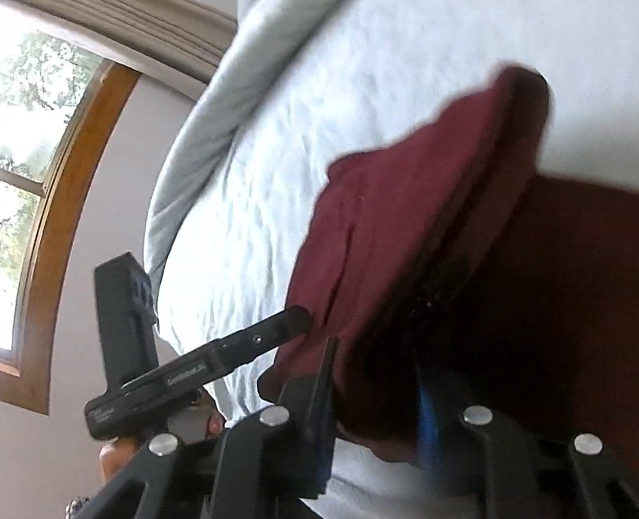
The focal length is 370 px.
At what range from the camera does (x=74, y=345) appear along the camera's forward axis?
1110 mm

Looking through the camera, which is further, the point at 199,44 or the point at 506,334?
the point at 199,44

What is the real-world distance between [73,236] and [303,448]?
53.73 inches

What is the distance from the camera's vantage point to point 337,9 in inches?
23.79

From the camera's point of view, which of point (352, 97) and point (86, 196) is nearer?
point (352, 97)

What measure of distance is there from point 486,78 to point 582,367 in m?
0.26

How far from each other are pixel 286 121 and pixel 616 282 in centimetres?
54.7

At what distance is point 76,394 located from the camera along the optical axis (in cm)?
110.6

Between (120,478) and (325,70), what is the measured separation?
590 millimetres

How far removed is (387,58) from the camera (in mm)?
407

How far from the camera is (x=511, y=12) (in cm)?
26.2

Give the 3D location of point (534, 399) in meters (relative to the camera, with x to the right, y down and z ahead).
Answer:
(0.092, 0.062, 0.131)

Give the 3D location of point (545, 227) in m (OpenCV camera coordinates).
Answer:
(0.105, -0.015, 0.148)

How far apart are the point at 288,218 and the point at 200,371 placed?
0.941ft

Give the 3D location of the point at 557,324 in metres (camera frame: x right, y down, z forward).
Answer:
(0.101, 0.029, 0.132)

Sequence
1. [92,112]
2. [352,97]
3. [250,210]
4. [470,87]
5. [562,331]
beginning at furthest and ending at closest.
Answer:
[92,112] > [250,210] > [352,97] > [470,87] > [562,331]

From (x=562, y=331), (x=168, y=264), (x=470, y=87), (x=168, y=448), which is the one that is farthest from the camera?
(x=168, y=264)

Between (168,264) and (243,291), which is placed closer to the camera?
(243,291)

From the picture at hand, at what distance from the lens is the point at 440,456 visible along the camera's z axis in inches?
2.53

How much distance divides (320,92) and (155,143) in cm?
96.6

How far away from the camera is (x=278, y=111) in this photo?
62.1 centimetres

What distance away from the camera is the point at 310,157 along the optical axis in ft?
1.52

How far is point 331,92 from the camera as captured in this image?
0.49 metres
